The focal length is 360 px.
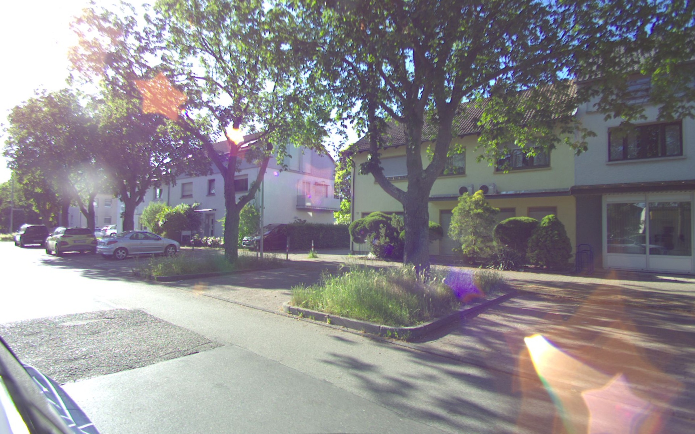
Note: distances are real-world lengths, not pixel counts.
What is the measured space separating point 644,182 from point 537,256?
5023 millimetres

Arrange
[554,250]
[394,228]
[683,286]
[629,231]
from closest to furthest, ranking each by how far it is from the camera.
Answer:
[683,286] < [554,250] < [629,231] < [394,228]

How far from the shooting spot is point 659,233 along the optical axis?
41.8 ft

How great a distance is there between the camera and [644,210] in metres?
13.0

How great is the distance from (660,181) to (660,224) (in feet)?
5.00

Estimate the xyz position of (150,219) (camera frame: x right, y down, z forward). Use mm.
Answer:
(-17682, 337, 33318)

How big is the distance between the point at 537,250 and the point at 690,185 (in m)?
4.90

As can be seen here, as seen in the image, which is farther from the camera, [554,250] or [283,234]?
[283,234]

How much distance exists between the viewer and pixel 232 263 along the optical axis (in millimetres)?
13431

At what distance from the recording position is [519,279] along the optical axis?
1130 centimetres

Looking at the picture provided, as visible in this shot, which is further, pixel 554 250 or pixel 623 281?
pixel 554 250

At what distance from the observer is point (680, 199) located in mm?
12397

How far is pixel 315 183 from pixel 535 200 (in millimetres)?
19510

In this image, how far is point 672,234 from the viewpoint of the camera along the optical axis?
494 inches

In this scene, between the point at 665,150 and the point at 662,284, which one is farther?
the point at 665,150

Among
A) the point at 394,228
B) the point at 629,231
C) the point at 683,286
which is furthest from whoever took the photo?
the point at 394,228

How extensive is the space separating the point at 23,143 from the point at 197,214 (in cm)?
1275

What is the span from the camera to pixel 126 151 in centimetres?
1784

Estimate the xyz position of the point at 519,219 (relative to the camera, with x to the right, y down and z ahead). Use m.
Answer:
(7.80, 0.15, 15.86)

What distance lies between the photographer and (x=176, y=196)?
1360 inches

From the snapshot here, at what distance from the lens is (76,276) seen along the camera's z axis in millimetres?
11807

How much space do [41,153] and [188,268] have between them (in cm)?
1780

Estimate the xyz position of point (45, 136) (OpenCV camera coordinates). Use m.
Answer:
(-17.87, -4.63, 21.78)
